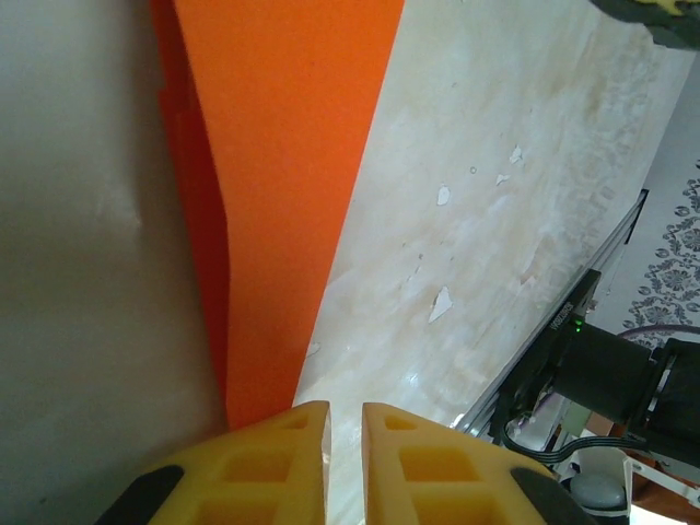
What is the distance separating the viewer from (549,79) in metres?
0.14

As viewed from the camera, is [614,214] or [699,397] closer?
[699,397]

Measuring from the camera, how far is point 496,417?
28.9 centimetres

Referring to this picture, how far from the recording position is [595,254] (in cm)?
38.3

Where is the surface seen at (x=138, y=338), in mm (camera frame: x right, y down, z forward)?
(-29, 10, 61)

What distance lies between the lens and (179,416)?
7.2 cm

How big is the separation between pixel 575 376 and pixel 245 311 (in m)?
0.32

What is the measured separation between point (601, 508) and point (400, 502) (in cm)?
99.6

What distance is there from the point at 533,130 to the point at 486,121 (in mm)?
41

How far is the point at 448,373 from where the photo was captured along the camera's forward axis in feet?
0.59

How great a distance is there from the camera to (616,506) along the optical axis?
0.81 m

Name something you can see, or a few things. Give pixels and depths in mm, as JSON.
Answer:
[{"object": "table", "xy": [492, 219], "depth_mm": 151}]

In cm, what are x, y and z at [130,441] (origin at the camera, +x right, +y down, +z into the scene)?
(-3.3, 2.7, 6.6)

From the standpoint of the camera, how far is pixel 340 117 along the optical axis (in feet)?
0.23

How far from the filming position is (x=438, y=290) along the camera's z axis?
137 millimetres

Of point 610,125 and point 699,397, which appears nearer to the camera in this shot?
point 610,125

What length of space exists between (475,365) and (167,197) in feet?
0.60

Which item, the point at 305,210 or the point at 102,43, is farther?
the point at 305,210
